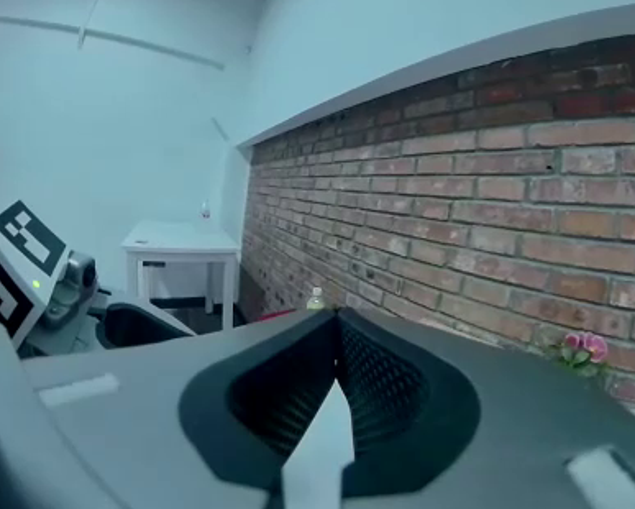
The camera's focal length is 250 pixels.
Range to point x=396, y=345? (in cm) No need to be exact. Close to 8 cm.
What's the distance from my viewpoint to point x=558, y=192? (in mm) Roughly 345 mm from the viewpoint.
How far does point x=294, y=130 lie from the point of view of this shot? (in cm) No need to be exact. Roughly 128 cm from the viewpoint.
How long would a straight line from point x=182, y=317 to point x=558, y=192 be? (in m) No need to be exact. Close to 2.37 m.
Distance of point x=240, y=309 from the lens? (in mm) The depth is 2198 mm.
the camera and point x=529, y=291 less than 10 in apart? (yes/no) No
